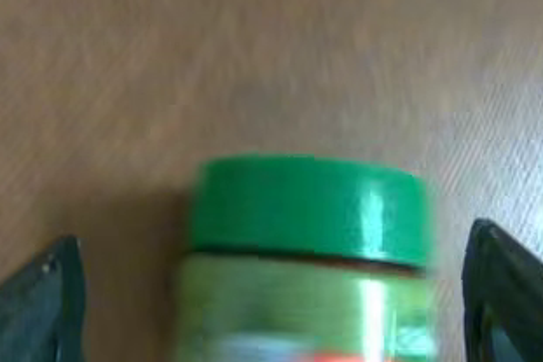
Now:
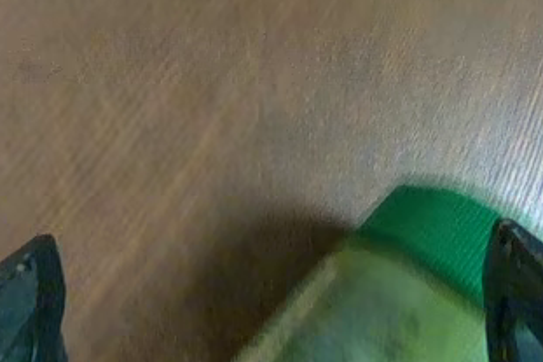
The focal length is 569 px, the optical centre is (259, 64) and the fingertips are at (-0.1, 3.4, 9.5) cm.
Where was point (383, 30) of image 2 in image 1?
out of view
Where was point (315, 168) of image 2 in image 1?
[287, 125]
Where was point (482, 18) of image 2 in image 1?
out of view
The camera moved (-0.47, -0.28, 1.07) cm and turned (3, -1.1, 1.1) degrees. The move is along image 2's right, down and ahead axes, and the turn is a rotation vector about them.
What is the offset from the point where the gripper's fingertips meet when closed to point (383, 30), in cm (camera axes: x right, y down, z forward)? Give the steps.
Same point in image 1: out of view, so can't triangulate
Depth by eye ≈ 22.3 cm
Right of the camera = (x − centre x) × depth / focal length = (383 − 259) × 22.3 / 569 = 4.9 cm
Down from the camera = (y − centre y) × depth / focal length = (30 − 64) × 22.3 / 569 = -1.3 cm
From the fingertips = (right, down, depth) − fingertips = (4.9, -1.3, 22.3) − (-0.1, 3.4, 9.5) = (5.0, -4.7, 12.8) cm
Between the fingers? no
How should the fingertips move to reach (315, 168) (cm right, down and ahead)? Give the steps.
Same point in image 1: (287, 125)
Lens distortion: small
With the camera's turn undone = (287, 125) rotated by (-3, 1.1, -1.1) degrees = (300, 155)
Parallax in x = 300 − 315 = -15 px
Pixels from centre = 300 − 259 = 41 px
Depth = (focal length × move right − pixels from centre × move ahead) / parallax = (569 × (-0.47) − 41 × 1.07) / (-15) = (-267.43 − 43.87) / (-15) = -311.3 / (-15) = 20.8 cm
Right of the camera = (x − centre x) × depth / focal length = (315 − 259) × 20.8 / 569 = 2.0 cm
Down from the camera = (y − centre y) × depth / focal length = (168 − 64) × 20.8 / 569 = 3.8 cm
From the fingertips = (right, down, depth) − fingertips = (2.0, 3.8, 20.8) − (-0.1, 3.4, 9.5) = (2.1, 0.4, 11.3) cm
Between the fingers? no
